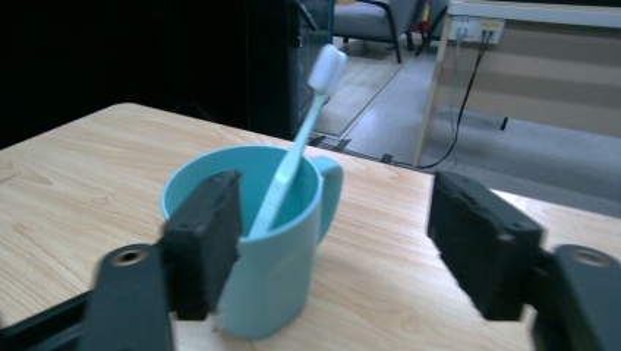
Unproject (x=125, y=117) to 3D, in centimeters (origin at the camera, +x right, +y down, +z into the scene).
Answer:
(-27.5, -8.6, 47.1)

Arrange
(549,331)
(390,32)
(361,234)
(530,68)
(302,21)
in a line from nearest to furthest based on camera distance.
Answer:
(549,331) → (361,234) → (530,68) → (302,21) → (390,32)

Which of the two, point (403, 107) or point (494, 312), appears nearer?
point (494, 312)

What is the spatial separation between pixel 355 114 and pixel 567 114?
111.1 cm

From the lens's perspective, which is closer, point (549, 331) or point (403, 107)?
point (549, 331)

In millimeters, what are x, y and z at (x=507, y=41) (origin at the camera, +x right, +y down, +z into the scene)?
(689, -466, 1101)

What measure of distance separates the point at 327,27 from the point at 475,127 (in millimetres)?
1044

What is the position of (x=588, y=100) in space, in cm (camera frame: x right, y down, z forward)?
(96.2, -26.0, 109.3)

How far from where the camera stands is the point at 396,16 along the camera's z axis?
2.779 m

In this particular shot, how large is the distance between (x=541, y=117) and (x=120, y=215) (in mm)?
1403

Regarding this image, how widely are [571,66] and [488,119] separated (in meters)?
0.955

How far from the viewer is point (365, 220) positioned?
11.67 inches

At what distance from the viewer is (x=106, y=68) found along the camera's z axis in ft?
3.702

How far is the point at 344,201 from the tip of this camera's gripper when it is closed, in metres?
0.209

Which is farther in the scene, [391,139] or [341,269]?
[391,139]

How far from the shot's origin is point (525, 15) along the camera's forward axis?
102.1cm

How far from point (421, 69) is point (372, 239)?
286.5cm

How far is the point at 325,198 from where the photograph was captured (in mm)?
229

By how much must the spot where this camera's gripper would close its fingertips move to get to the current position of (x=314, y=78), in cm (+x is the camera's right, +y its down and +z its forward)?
(-0.6, -6.3, 7.2)

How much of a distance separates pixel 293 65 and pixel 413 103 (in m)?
1.122

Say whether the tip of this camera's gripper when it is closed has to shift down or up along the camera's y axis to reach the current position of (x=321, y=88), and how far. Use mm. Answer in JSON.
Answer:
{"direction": "up", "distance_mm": 57}

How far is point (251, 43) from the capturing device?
1227 mm

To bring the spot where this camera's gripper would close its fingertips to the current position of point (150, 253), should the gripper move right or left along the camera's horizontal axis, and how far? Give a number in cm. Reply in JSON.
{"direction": "left", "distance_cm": 4.1}

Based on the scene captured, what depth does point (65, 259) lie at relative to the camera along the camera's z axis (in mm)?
255

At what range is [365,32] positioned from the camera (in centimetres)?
287.8

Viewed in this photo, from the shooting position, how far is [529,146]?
170.8cm

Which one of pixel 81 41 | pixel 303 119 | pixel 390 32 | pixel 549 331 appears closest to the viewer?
pixel 549 331
